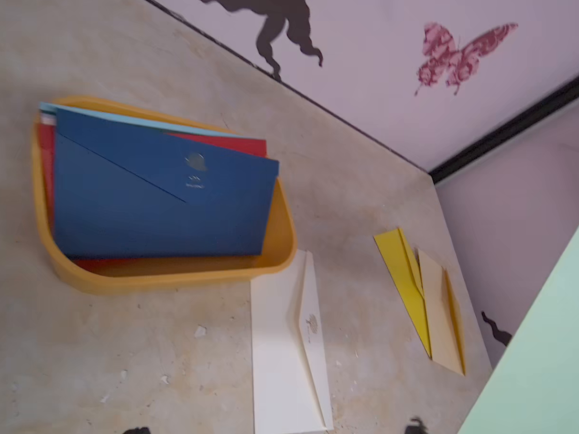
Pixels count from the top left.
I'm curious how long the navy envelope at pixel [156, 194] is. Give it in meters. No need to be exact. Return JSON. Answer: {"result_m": 0.21}
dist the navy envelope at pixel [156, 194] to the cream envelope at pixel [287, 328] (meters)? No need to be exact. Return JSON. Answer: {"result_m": 0.21}
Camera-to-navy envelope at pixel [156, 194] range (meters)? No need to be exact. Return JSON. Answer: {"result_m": 0.29}
